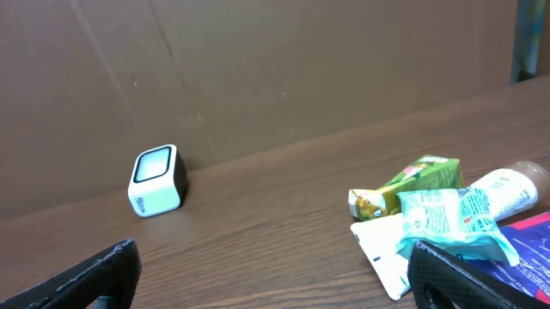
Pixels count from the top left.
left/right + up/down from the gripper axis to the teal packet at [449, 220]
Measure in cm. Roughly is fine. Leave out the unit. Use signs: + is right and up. (+15, -7)
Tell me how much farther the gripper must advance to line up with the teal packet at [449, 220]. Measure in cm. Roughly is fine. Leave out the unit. 11
